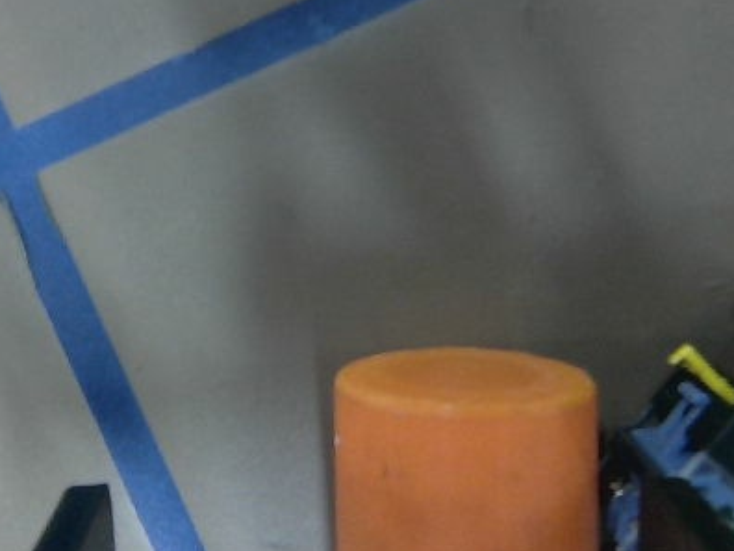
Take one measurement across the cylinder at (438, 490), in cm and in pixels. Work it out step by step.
Real span ≈ 4.3 cm
Endpoints: (336, 490), (595, 490)
Apparent span = 595 - 336 = 259 px
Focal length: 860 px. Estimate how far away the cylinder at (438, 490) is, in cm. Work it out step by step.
Distance from the camera = focal length × real span / apparent span = 860 × 4.3 / 259 = 14.3 cm
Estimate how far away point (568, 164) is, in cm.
17.6
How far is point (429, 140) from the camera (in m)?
0.177
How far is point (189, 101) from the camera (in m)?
0.179
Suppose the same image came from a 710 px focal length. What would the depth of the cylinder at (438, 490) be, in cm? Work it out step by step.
Distance from the camera = focal length × real span / apparent span = 710 × 4.3 / 259 = 11.8 cm
